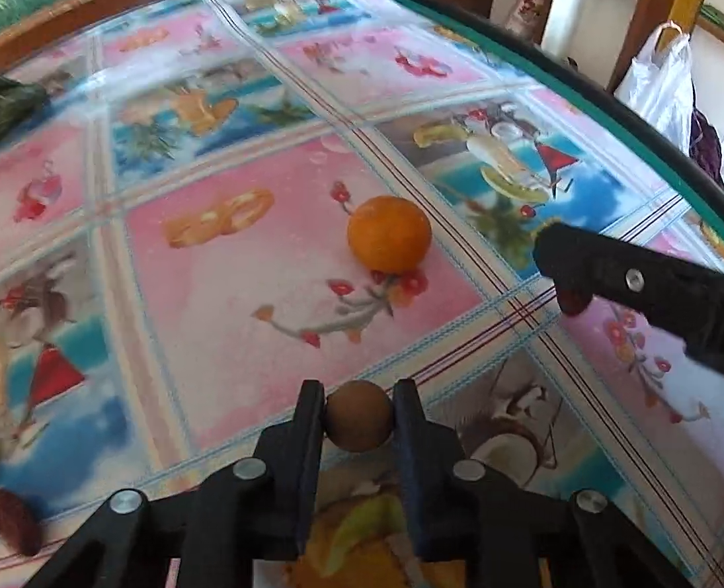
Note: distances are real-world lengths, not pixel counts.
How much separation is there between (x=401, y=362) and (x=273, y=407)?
1.88 inches

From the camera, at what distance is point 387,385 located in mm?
139

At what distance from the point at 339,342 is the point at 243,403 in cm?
4.1

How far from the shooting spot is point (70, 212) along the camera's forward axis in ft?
0.586

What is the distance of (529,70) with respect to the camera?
29.6cm

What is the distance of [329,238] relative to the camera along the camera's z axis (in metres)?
0.175

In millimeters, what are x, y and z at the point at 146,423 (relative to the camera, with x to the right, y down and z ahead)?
(-76, 46, 124)

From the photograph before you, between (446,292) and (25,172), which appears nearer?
(446,292)

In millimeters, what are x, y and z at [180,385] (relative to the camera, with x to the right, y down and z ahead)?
(-65, 33, 134)

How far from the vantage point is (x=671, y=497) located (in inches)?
4.37

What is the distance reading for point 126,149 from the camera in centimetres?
20.9

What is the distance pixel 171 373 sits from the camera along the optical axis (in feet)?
0.446

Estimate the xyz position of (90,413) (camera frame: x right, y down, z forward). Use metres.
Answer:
(-0.102, 0.045, 0.123)

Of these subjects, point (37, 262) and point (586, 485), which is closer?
point (586, 485)

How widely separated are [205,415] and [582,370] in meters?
0.143

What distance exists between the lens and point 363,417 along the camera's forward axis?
0.109 metres

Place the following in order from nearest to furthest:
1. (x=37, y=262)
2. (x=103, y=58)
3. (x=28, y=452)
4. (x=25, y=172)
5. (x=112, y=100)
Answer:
(x=28, y=452)
(x=37, y=262)
(x=25, y=172)
(x=112, y=100)
(x=103, y=58)

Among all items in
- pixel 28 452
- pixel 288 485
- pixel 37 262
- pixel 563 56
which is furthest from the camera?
pixel 563 56

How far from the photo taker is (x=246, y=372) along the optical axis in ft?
0.455

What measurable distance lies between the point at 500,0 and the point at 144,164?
1583mm

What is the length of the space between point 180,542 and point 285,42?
1.169 ft

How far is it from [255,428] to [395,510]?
0.174 feet

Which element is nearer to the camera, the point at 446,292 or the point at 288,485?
the point at 288,485
